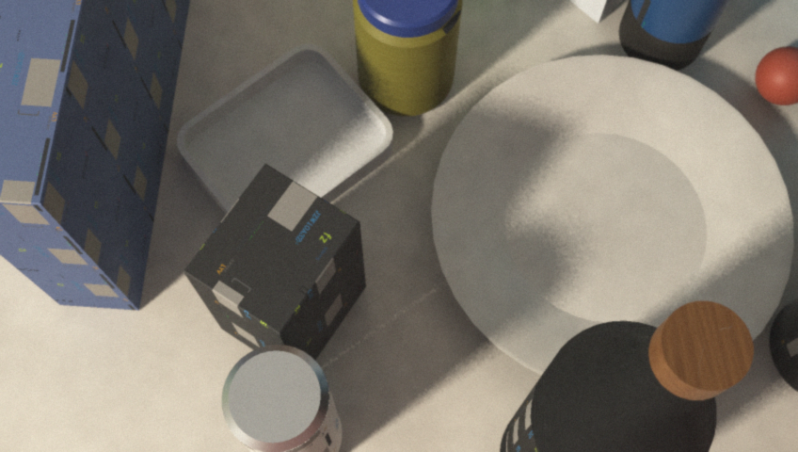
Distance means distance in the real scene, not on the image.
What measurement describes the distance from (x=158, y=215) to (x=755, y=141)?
39.7cm

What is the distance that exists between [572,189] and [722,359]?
1.139 ft

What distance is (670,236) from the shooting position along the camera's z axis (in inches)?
25.64

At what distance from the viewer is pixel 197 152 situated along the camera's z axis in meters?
0.67

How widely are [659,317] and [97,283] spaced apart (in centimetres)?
34.7

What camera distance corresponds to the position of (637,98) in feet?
2.21

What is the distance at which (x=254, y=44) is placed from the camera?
704mm

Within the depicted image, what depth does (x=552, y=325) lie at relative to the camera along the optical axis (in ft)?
2.05

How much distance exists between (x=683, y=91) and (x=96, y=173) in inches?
15.13

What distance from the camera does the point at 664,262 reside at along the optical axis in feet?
2.12

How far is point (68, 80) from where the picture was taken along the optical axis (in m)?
0.48

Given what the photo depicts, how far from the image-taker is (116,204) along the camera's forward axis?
1.881 feet

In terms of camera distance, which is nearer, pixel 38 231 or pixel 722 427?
pixel 38 231

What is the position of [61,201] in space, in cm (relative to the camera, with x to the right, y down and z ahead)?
(-16.5, -1.2, 48.6)

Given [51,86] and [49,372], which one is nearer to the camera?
[51,86]

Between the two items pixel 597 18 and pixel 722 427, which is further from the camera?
pixel 597 18

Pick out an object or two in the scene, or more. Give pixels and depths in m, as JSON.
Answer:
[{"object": "box", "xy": [280, 266], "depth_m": 0.518}, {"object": "bottle", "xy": [636, 385], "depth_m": 0.360}]

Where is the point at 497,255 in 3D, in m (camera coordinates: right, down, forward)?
(0.064, 0.019, 0.643)
